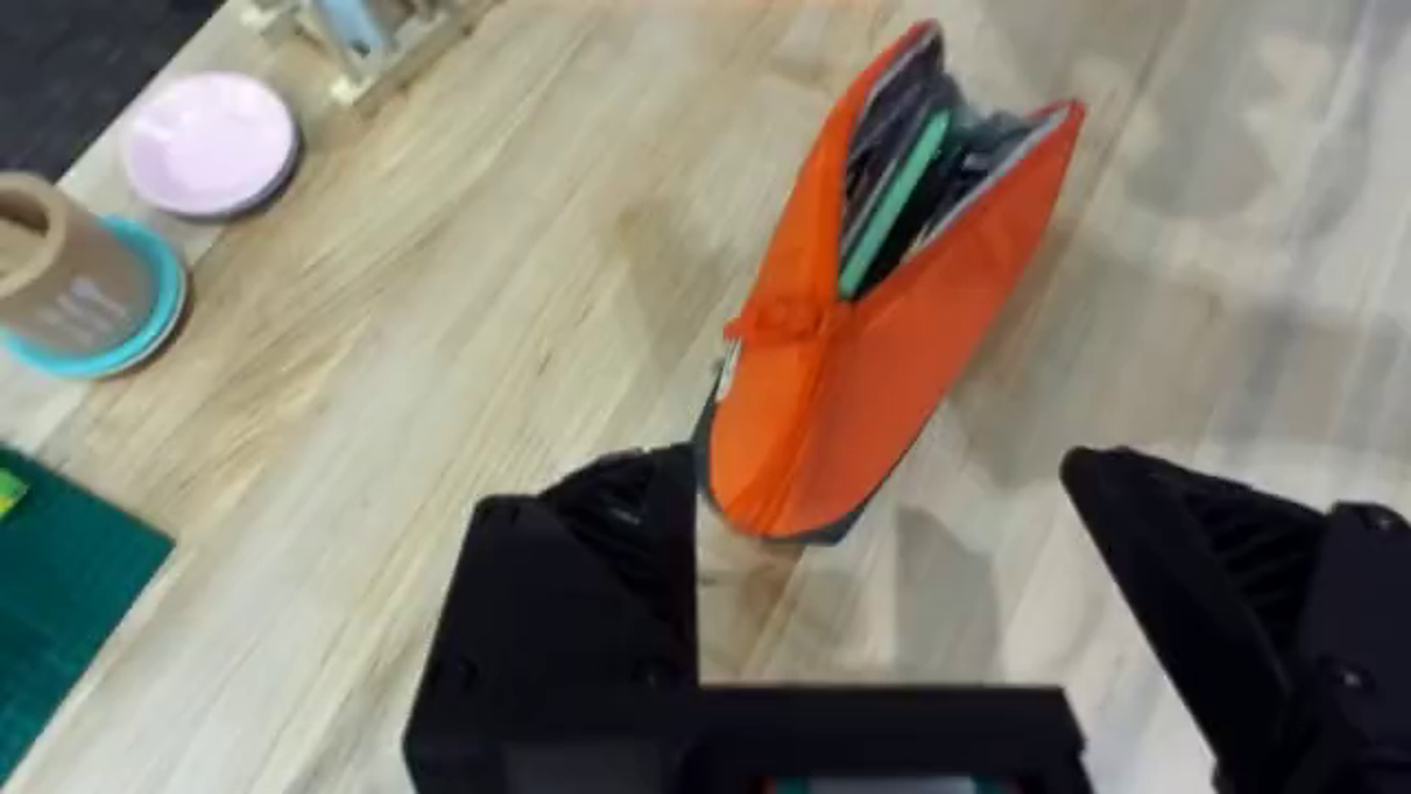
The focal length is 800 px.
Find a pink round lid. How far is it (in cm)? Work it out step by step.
Location: (212, 133)
Endpoints: (122, 144), (296, 144)
Apparent size = 296 - 122 = 174 px
Actual size ≈ 8.3 cm
Distance from the camera = focal length * actual size / apparent size = 800 * 8.3 / 174 = 38.2 cm
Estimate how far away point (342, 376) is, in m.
0.372
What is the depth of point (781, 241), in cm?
31.1
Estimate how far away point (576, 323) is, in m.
0.382
